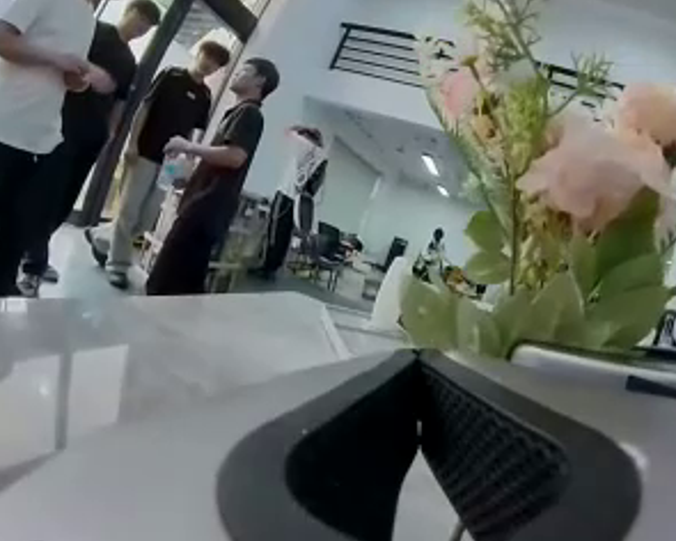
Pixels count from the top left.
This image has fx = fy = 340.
<question>Estimate the true distance between the spot at pixel (239, 53) and the spot at pixel (333, 99). (in feet)</question>
<answer>4.3ft</answer>
<question>Hey, which is nearer the camera, the spot at pixel (104, 157) or the spot at pixel (420, 200)?</question>
<answer>the spot at pixel (104, 157)</answer>
<question>Distance of the spot at pixel (308, 46) from the lens? (in feet)</question>
<answer>12.5ft</answer>
<question>dist the spot at pixel (131, 115) to the spot at pixel (420, 200)? (in feet)</question>
<answer>16.6ft</answer>
